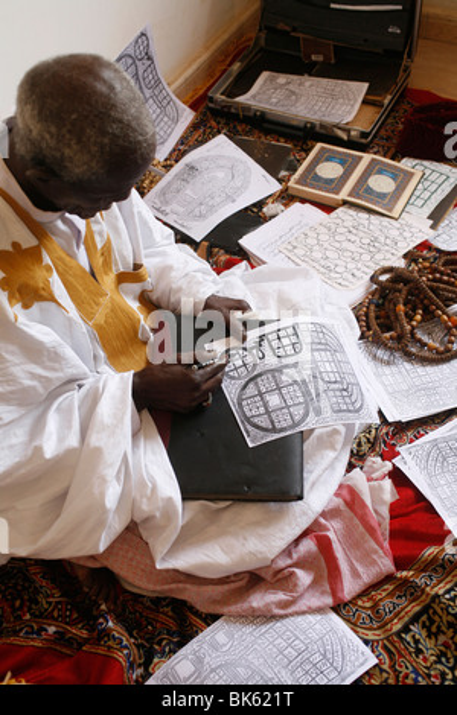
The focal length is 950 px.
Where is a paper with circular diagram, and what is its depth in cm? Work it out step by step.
Location: (294, 381)
Edges: (223, 387), (358, 376)
Span in the image = sqrt((358 - 223)^2 + (387 - 376)^2) = 135 px
True span: about 19.5 cm
Depth = focal length * true span / span in the image = 950 * 19.5 / 135 = 137.2 cm
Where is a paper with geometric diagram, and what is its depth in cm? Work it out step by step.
Location: (268, 654)
Edges: (147, 682), (366, 648)
Span in the image = sqrt((366 - 147)^2 + (682 - 648)^2) = 222 px
True span: about 29.1 cm
Depth = focal length * true span / span in the image = 950 * 29.1 / 222 = 124.5 cm
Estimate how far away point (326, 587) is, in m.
1.295
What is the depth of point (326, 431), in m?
1.347
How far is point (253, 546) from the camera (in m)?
1.248
